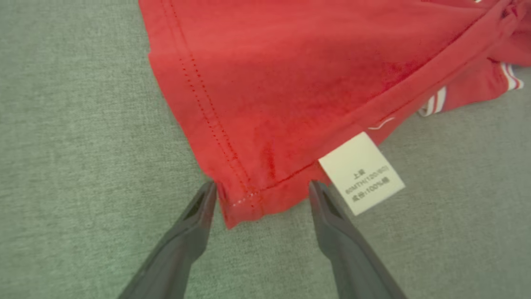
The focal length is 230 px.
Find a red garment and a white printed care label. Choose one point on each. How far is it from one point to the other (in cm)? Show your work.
Red garment: at (356, 62), depth ≈ 13.1 cm
White printed care label: at (366, 180), depth ≈ 11.1 cm
Offset across the image ≈ 6.8 cm
Depth offset = 13.1 - 11.1 = 2.0 cm
Straight-line distance = sqrt(offset across the image^2 + depth offset^2) = sqrt(6.8^2 + 2.0^2) = 7.1 cm
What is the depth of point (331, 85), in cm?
12.9
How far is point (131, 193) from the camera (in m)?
0.111
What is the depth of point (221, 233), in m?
0.115
